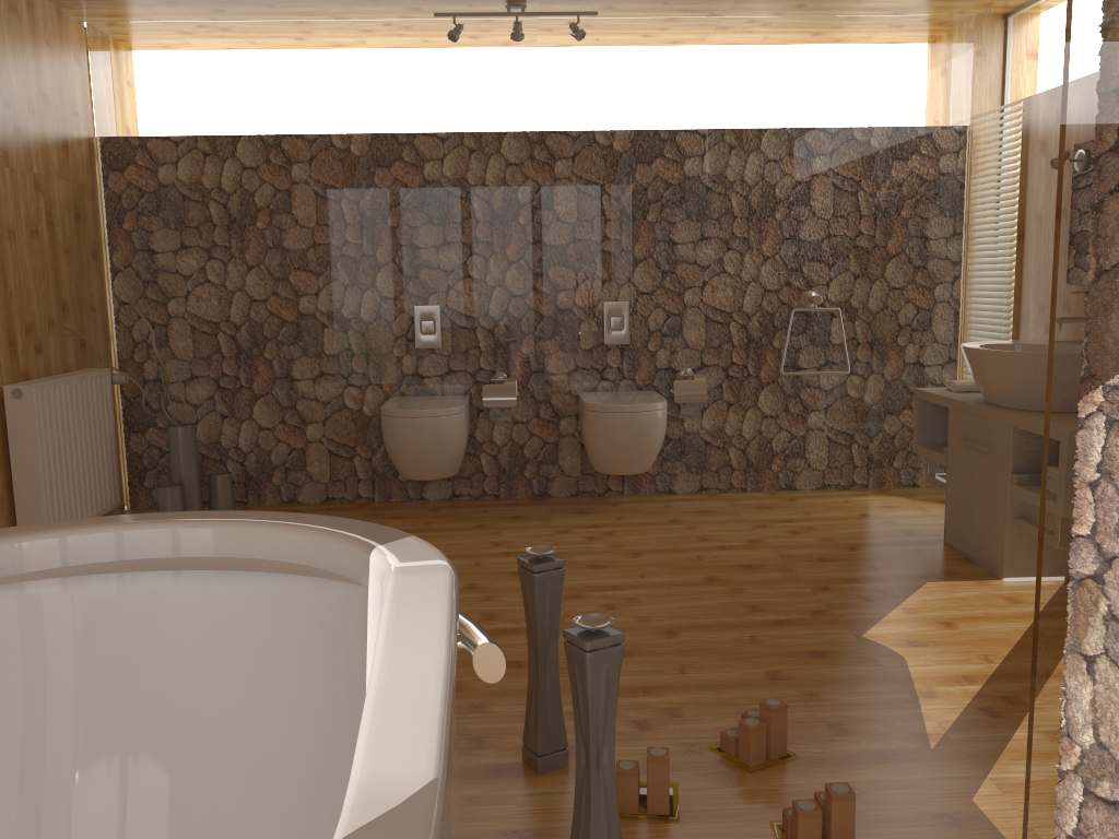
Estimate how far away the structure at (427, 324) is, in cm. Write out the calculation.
Edges: (426, 305), (428, 348)
Real span: about 20.1 cm
Apparent span = sqrt((428 - 426)^2 + (348 - 305)^2) = 43 px
Focal length: about 970 px
Depth = focal length * real span / apparent span = 970 * 20.1 / 43 = 453.4 cm
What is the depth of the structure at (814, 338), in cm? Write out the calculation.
Edges: (812, 290), (812, 375)
Real span: about 39.5 cm
Apparent span = 375 - 290 = 85 px
Depth = focal length * real span / apparent span = 970 * 39.5 / 85 = 450.8 cm
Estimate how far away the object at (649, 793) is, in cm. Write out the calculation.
Edges: (648, 747), (648, 818)
Real span: about 14.3 cm
Apparent span = 818 - 747 = 71 px
Depth = focal length * real span / apparent span = 970 * 14.3 / 71 = 195.4 cm
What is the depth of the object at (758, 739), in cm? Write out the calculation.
Edges: (709, 749), (786, 726)
Real span: about 17.6 cm
Apparent span = sqrt((786 - 709)^2 + (749 - 726)^2) = 80 px
Depth = focal length * real span / apparent span = 970 * 17.6 / 80 = 213.4 cm
